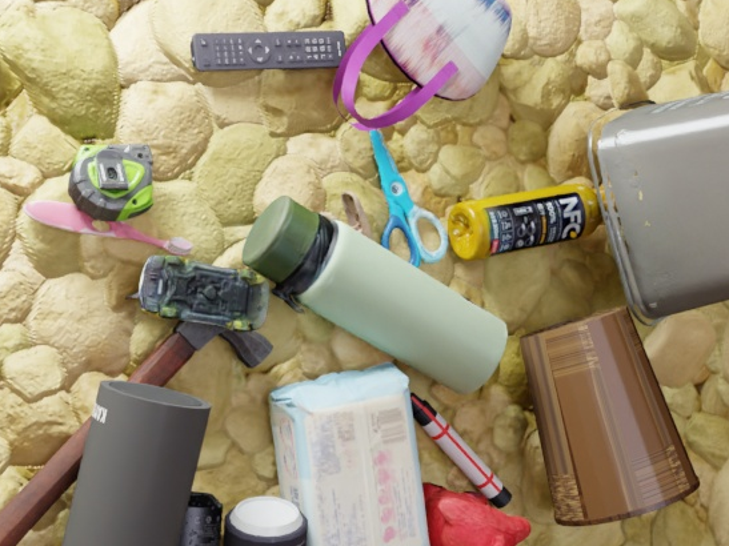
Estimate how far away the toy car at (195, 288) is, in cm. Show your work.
Edge pixels: (139, 279), (268, 306)
True span across the line of sight: about 10.1 cm
Span in the image = sqrt((268 - 139)^2 + (306 - 279)^2) = 132 px
Focal length: about 1220 px
Depth = focal length * true span / span in the image = 1220 * 10.1 / 132 = 93.3 cm
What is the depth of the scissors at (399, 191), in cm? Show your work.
Edge pixels: (369, 134), (448, 251)
True span across the line of sight: about 12.3 cm
Span in the image = sqrt((448 - 369)^2 + (251 - 134)^2) = 141 px
Depth = focal length * true span / span in the image = 1220 * 12.3 / 141 = 106.4 cm
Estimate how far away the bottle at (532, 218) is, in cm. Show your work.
Edge pixels: (447, 234), (600, 208)
True span across the line of sight: about 14.1 cm
Span in the image = sqrt((600 - 447)^2 + (234 - 208)^2) = 155 px
Depth = focal length * true span / span in the image = 1220 * 14.1 / 155 = 111.0 cm
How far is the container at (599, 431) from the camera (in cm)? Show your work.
Edge pixels: (572, 321), (632, 517)
True span across the line of sight: about 18.3 cm
Span in the image = sqrt((632 - 572)^2 + (517 - 321)^2) = 205 px
Depth = focal length * true span / span in the image = 1220 * 18.3 / 205 = 108.9 cm
